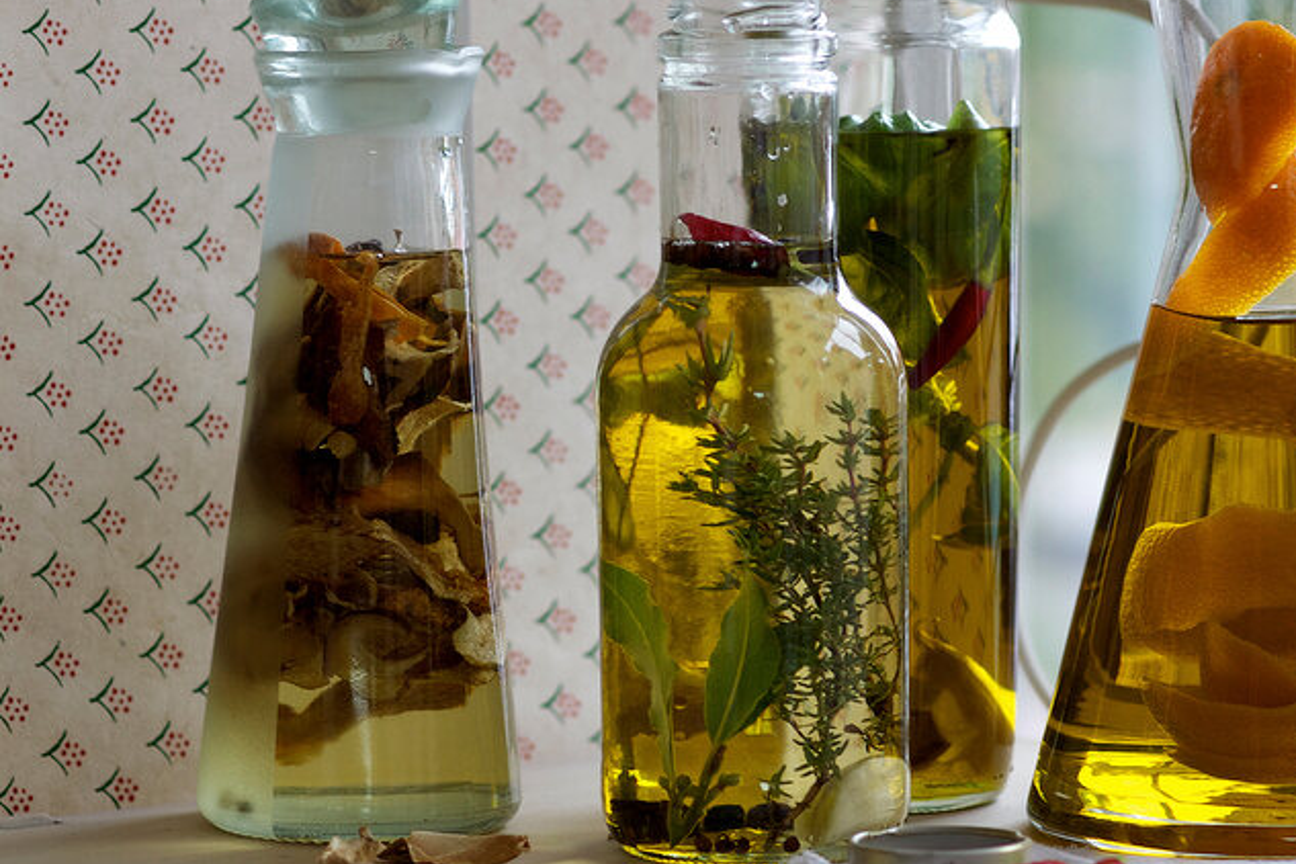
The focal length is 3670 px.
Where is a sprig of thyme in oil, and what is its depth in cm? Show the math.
Pixel: (817, 570)
Edges: (791, 435), (836, 772)
Size in the image = √((836 − 791)² + (772 − 435)²) = 340 px
Actual size ≈ 8.8 cm
Distance from the camera = focal length × actual size / size in the image = 3670 × 8.8 / 340 = 95.0 cm
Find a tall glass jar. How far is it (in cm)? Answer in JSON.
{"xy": [752, 471], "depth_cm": 93.8}
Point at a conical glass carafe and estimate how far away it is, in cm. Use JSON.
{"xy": [1272, 459], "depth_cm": 94.8}
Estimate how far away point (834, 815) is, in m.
0.943
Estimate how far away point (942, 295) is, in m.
1.008
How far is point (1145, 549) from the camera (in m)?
0.962
